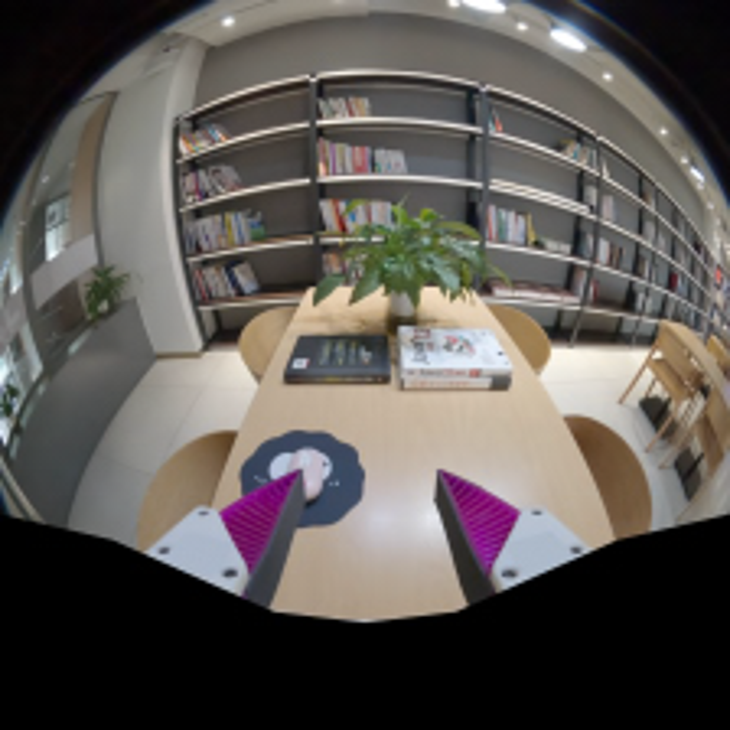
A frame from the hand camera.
Seen from the camera, the spot at (262, 138) lies at a depth of 4.8 feet.
From the viewpoint of this photo, the spot at (340, 412) is 1.9 feet away.
The spot at (363, 193) is farther from the camera than the spot at (555, 464) by 4.6 feet.
The segment joining the spot at (483, 216) and the spot at (340, 412) has a length of 5.6 feet.
The estimated distance from the spot at (555, 464) to the spot at (249, 265) is 7.7 feet.
Of the spot at (483, 216) and the spot at (470, 467), the one nearer the lens is the spot at (470, 467).
